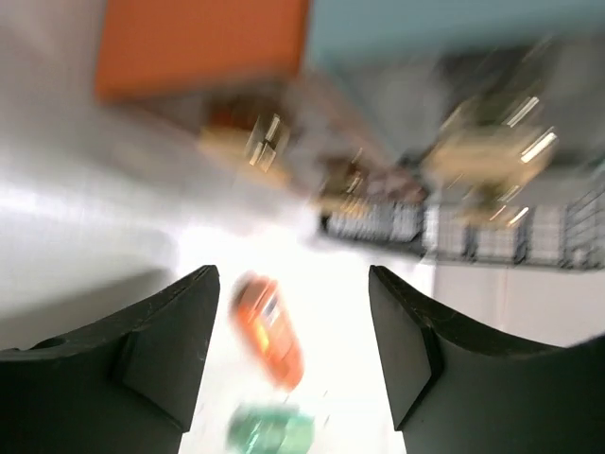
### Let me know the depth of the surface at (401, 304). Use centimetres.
Roughly 10 centimetres

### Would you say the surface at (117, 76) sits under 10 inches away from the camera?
Yes

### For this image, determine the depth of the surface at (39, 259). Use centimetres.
Roughly 11 centimetres

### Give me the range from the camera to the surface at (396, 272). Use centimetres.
Roughly 50 centimetres

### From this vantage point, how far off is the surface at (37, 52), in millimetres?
Roughly 103 millimetres

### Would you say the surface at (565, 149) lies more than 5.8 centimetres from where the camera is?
Yes

